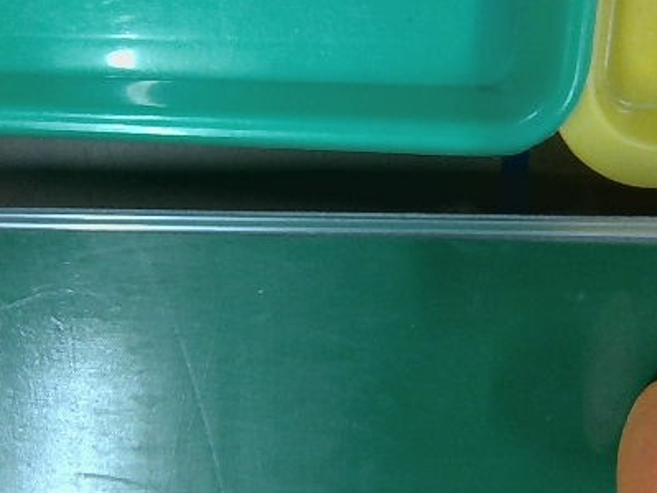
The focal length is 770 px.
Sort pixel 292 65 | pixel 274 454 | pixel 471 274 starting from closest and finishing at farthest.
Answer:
pixel 471 274 < pixel 274 454 < pixel 292 65

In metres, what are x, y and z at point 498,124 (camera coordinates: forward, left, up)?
(0.254, -0.055, 0.040)

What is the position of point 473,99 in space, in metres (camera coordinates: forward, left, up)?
(0.267, -0.050, 0.050)

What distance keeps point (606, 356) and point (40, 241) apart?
0.180m

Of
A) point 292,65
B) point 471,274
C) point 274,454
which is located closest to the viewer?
point 471,274

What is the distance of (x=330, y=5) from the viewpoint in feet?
0.900

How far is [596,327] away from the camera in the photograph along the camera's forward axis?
0.233 m

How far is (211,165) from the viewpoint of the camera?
0.975 ft

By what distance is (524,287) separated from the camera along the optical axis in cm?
23.1

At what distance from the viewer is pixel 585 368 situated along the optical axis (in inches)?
9.32

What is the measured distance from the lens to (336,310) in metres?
0.238

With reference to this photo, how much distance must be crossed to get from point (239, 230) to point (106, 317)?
0.176 feet

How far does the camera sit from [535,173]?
0.943 ft

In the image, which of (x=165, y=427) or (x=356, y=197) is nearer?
(x=165, y=427)

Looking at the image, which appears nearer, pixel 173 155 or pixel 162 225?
pixel 162 225

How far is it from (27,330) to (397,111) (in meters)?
0.144

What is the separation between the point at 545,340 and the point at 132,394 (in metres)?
0.134

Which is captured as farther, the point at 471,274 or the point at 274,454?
the point at 274,454

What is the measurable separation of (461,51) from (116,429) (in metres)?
0.177

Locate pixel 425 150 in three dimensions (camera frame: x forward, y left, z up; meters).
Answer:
(0.259, -0.033, 0.032)

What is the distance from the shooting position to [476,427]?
244 mm

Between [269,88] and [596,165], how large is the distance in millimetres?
116

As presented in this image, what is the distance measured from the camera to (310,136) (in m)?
0.261
